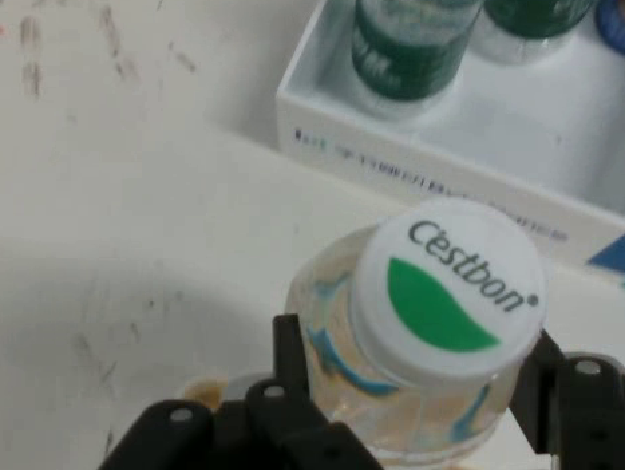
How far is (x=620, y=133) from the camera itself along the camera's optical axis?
47.1 centimetres

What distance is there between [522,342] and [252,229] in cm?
31.6

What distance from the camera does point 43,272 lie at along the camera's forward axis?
446 millimetres

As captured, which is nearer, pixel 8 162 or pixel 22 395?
pixel 22 395

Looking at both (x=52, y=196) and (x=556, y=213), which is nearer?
(x=556, y=213)

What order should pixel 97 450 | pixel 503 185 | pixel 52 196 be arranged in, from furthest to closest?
pixel 52 196, pixel 97 450, pixel 503 185

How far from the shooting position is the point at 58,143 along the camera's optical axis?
0.468 m

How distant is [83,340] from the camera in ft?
1.430

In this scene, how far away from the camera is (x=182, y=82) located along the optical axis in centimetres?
47.9

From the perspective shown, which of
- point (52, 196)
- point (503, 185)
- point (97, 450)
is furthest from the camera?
point (52, 196)

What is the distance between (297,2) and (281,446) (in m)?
0.413

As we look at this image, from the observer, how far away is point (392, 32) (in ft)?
1.247

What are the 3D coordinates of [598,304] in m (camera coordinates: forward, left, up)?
(0.447, -0.154, -0.038)

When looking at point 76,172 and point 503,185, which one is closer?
point 503,185

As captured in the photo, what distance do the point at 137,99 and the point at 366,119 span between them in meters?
0.135

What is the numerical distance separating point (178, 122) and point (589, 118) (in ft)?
0.770

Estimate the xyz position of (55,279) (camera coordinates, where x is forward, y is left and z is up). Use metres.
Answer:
(0.445, 0.143, -0.025)

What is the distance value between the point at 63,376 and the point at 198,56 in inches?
7.95

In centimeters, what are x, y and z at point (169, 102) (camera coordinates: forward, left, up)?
(47.6, 8.4, 7.8)

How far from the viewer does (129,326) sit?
438 millimetres

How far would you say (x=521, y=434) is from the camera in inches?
16.83

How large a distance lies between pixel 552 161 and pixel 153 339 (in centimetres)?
24.4

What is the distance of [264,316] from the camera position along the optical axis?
440mm
